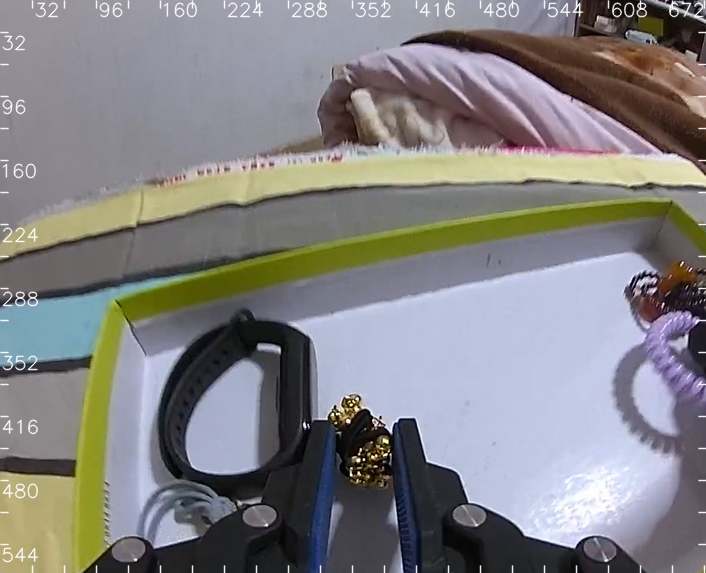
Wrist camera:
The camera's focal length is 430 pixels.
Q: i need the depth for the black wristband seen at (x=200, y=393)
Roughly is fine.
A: ~15 cm
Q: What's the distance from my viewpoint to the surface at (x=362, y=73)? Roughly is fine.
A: ~53 cm
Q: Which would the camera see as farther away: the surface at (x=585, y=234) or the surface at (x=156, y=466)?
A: the surface at (x=585, y=234)
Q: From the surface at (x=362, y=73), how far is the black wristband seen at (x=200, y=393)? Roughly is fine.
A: ~51 cm
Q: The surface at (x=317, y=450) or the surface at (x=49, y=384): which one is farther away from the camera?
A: the surface at (x=49, y=384)
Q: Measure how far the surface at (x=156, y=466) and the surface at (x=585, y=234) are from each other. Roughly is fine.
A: ~21 cm
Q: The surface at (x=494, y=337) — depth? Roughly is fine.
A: ~16 cm
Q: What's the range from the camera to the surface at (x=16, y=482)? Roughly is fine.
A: ~12 cm
